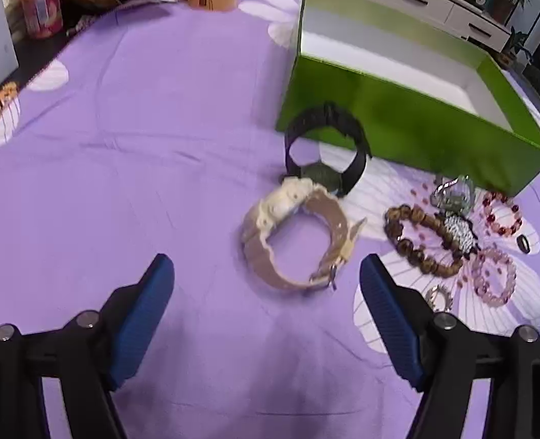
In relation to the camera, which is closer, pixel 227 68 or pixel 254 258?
pixel 254 258

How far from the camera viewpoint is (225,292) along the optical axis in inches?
6.71

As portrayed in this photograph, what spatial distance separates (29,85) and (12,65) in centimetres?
5.5

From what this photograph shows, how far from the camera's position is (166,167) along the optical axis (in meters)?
0.20

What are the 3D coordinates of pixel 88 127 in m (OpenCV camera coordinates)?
(-0.140, -0.067, 0.204)

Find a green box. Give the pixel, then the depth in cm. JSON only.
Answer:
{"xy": [413, 108], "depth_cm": 19.9}

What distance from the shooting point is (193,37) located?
11.46 inches

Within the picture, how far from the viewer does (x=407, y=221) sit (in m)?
0.22

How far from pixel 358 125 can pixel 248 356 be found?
14.5 centimetres

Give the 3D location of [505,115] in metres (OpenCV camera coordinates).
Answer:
(0.288, -0.114, 0.284)

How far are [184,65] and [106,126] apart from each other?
10.4cm

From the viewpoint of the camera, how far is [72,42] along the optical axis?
0.25 m

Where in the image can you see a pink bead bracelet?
[495,278]

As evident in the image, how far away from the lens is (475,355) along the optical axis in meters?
0.06

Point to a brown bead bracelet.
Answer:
(418, 240)

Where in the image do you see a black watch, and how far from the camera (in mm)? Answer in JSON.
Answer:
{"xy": [327, 148], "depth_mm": 242}

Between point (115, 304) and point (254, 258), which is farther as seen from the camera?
point (254, 258)

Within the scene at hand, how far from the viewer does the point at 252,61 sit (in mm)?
286

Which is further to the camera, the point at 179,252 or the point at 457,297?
the point at 457,297

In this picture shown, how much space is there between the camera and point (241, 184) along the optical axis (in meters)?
0.21

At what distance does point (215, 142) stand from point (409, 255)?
0.16 meters

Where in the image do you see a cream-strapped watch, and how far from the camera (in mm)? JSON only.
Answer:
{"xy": [296, 240], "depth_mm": 196}
